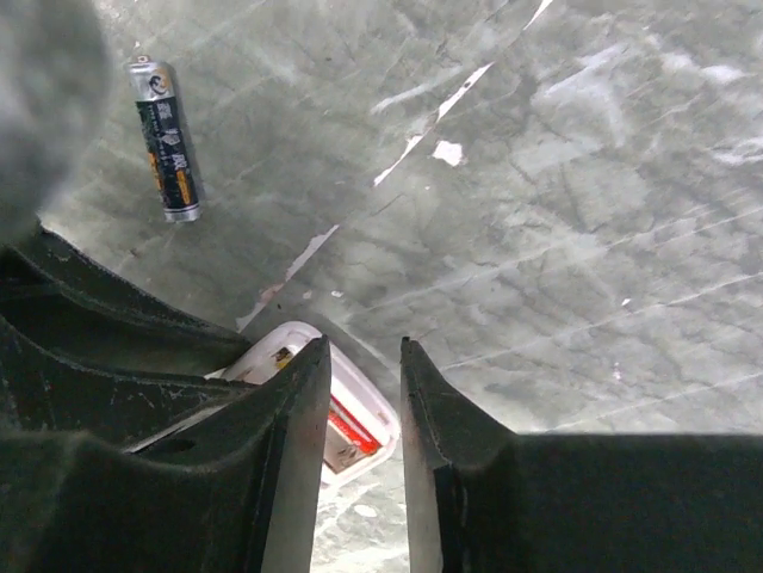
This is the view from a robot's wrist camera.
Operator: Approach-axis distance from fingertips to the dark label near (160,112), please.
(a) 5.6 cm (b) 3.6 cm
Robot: (b)
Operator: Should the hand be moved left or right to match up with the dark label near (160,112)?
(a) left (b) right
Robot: (a)
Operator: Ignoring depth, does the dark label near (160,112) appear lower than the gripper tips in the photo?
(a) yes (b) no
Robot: (b)
